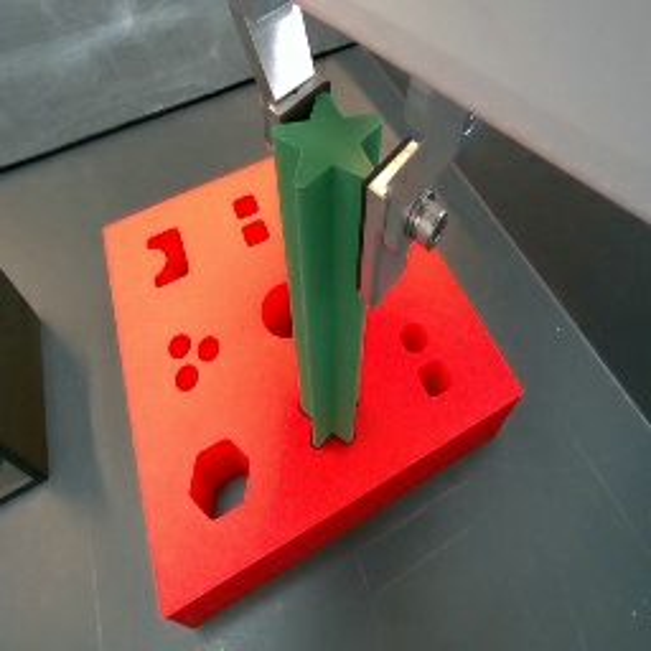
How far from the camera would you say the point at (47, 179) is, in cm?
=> 42 centimetres
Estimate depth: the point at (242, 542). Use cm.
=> 21 centimetres
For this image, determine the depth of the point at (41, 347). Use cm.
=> 33 centimetres
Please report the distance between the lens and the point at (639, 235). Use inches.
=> 11 inches
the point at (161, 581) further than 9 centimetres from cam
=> yes
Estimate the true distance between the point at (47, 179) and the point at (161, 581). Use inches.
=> 14 inches
